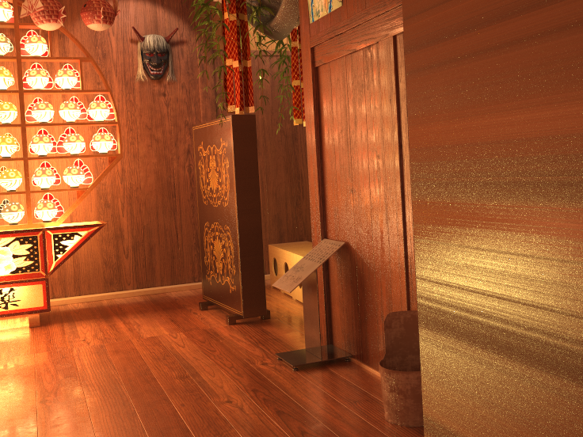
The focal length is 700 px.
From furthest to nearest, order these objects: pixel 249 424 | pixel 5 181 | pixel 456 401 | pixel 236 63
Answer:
pixel 5 181
pixel 236 63
pixel 249 424
pixel 456 401

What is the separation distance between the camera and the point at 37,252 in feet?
15.2

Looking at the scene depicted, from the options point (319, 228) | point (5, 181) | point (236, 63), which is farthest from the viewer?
point (5, 181)

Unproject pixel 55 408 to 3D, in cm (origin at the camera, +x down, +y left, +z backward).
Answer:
(76, 95, -292)

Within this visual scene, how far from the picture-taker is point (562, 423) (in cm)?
29

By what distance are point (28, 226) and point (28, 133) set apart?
0.91m

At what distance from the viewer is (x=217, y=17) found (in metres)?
5.71

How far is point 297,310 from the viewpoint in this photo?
455cm

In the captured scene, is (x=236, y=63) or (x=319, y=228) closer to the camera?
(x=319, y=228)

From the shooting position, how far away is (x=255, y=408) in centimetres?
274

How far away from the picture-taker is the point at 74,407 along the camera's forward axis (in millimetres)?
2922

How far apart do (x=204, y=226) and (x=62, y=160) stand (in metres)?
1.39

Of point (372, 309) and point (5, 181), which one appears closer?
point (372, 309)

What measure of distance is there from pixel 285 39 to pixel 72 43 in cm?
171

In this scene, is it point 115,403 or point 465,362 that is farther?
point 115,403

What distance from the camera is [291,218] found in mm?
6020

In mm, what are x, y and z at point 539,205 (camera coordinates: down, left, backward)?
(-5, -105, -290)

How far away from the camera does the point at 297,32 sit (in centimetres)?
535

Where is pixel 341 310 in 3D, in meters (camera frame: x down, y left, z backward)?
(0.44, -0.24, -3.38)

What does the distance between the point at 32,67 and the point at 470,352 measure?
4.93m

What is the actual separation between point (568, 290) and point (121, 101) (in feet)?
18.0

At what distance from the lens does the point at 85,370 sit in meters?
3.46

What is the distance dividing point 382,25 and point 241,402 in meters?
1.60
